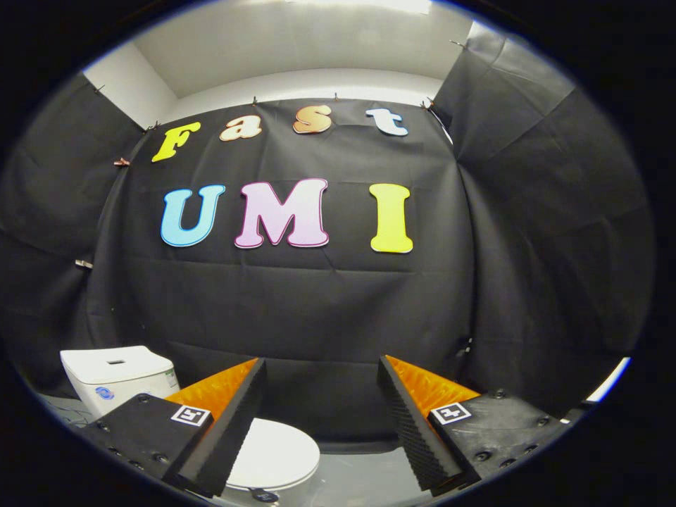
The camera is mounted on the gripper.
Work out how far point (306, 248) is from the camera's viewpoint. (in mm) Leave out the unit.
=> 825
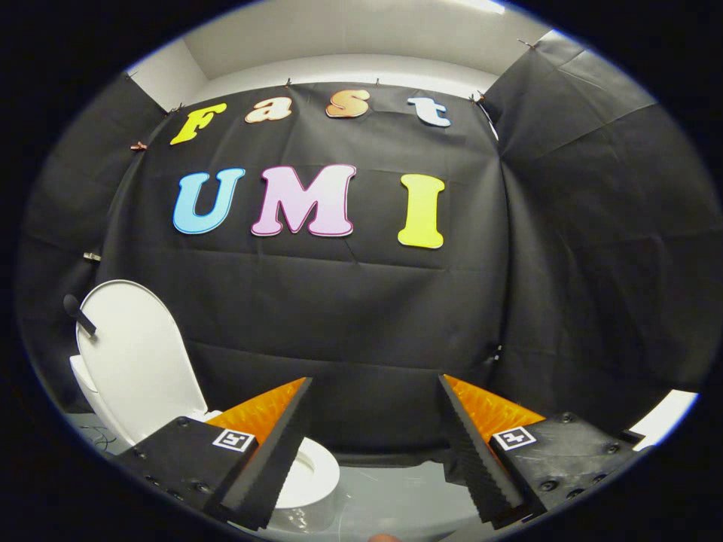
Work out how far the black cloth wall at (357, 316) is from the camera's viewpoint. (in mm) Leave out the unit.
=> 761
